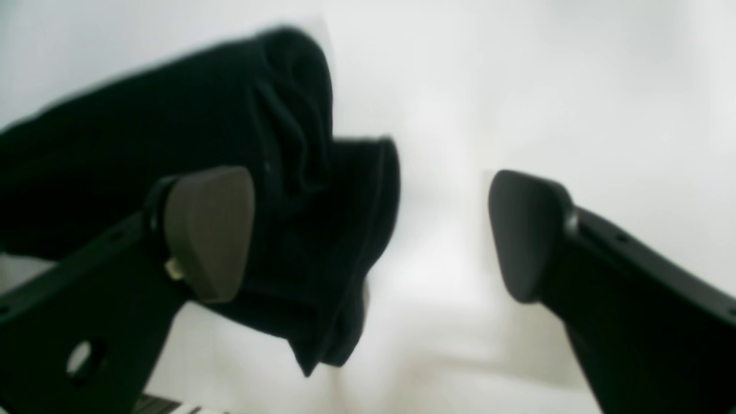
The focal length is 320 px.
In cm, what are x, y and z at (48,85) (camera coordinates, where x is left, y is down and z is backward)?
(28.1, -10.7, -27.1)

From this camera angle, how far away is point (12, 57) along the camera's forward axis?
288mm

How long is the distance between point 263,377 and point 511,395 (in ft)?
0.52

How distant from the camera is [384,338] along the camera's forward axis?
17.7cm

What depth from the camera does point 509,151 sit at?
0.466 ft

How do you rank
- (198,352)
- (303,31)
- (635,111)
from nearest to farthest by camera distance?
(635,111), (303,31), (198,352)

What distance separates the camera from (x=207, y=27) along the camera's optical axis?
0.20 metres

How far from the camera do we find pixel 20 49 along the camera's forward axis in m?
0.28

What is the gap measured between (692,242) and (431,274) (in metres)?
0.10

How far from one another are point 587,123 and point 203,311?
0.26 meters

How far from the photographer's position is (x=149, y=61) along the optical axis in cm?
21.3

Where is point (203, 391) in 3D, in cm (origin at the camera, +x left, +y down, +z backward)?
(12.9, 14.4, -24.4)

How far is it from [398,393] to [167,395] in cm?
21.1

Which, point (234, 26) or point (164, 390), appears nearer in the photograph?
point (234, 26)

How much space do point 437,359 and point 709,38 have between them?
0.18 metres

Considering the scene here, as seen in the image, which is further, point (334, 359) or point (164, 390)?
point (164, 390)

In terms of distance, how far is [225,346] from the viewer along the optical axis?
0.23m

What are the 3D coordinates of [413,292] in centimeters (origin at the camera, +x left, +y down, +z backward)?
(-2.4, 4.5, -16.7)

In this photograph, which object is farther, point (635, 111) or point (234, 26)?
point (234, 26)

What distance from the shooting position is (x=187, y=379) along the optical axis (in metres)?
0.25

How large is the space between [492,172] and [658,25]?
81mm

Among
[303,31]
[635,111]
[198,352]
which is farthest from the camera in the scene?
[198,352]

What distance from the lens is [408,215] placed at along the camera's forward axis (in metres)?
0.16
